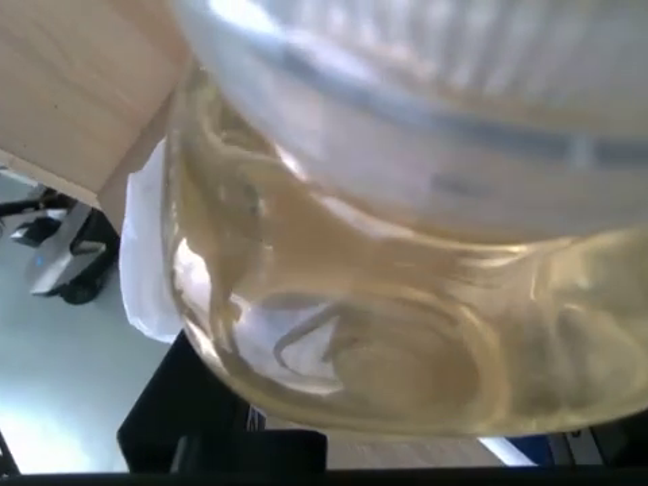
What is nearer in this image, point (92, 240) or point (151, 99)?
point (151, 99)

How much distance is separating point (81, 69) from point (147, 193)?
37.3 centimetres

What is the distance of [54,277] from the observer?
1.671 metres

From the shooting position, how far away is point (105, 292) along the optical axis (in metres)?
1.812

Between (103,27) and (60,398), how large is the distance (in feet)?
5.180

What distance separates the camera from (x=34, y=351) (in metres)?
1.895

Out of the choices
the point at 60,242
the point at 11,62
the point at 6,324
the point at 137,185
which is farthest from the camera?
the point at 6,324

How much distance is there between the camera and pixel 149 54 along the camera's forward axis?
61.9 centimetres

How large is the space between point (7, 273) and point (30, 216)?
31.37 inches

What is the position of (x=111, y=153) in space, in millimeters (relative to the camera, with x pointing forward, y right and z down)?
(658, -308, -131)

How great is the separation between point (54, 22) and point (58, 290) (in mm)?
1434

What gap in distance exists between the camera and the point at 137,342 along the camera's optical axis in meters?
1.610

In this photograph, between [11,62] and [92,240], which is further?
[92,240]

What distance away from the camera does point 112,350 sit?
1.658 meters

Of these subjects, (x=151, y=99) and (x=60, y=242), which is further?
(x=60, y=242)

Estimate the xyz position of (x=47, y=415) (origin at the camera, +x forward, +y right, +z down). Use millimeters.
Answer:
(1692, -1022, 640)

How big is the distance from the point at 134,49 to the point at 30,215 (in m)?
1.384

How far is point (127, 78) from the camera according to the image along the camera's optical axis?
62.0 centimetres

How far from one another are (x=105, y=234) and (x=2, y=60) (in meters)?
1.311

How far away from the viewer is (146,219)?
31.4 cm

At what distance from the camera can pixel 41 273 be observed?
1674 mm

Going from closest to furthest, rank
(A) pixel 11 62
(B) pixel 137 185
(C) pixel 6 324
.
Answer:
(B) pixel 137 185
(A) pixel 11 62
(C) pixel 6 324

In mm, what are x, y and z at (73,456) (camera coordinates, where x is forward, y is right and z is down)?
(1543, -848, 728)
